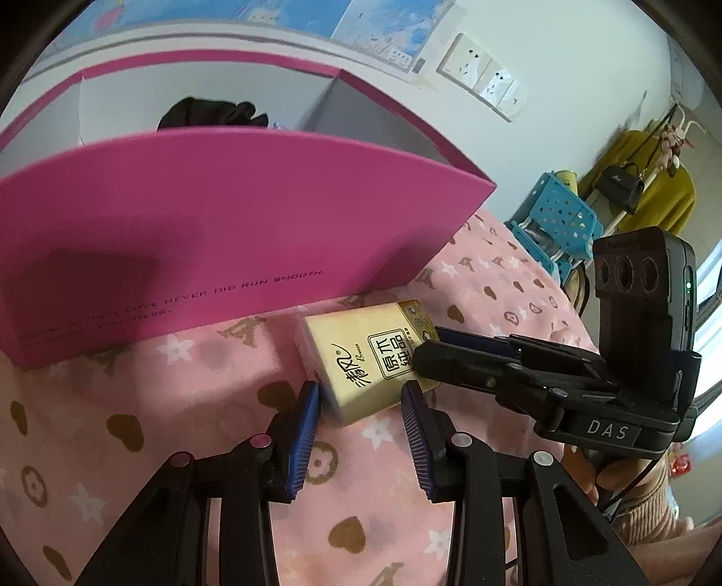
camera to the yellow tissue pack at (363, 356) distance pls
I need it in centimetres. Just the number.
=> 12.5
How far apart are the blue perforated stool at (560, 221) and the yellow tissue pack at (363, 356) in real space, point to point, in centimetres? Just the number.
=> 86.7
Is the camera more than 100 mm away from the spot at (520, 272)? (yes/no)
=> Yes.
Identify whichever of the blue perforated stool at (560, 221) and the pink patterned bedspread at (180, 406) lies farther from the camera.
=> blue perforated stool
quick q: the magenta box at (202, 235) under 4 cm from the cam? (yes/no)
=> No.
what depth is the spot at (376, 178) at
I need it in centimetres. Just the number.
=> 10.5
